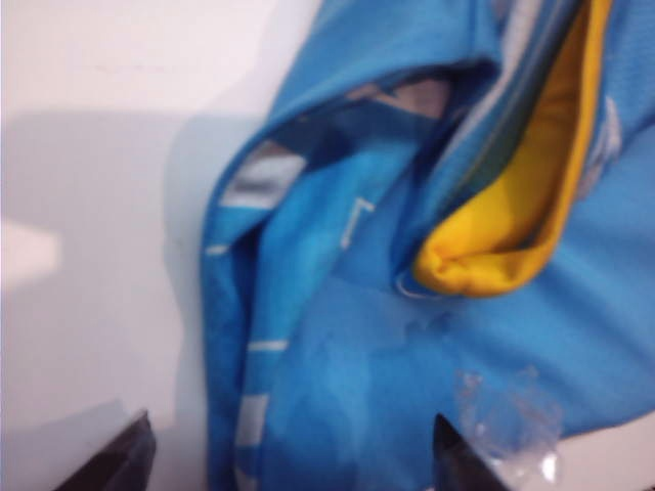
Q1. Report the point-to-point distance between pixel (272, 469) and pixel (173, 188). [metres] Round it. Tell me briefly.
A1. It's about 0.07 m.

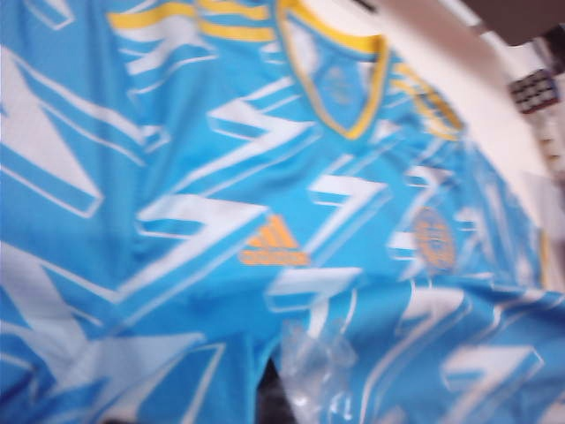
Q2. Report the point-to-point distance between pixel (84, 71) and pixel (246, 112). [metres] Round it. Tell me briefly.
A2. It's about 0.10 m.

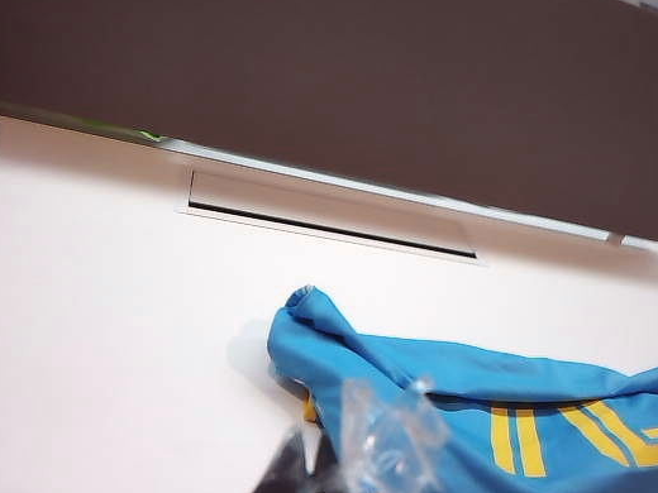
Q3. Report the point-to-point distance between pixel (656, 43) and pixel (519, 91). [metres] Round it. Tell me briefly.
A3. It's about 0.19 m.

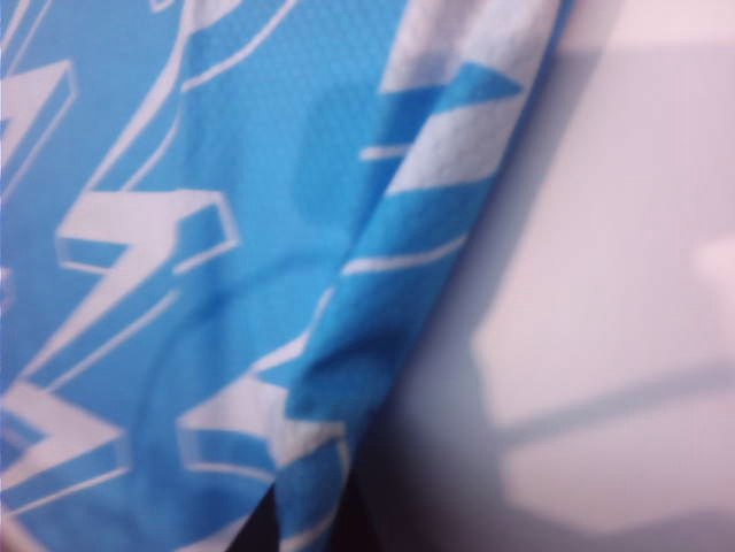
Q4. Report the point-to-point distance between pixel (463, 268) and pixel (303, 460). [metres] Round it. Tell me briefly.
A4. It's about 0.04 m.

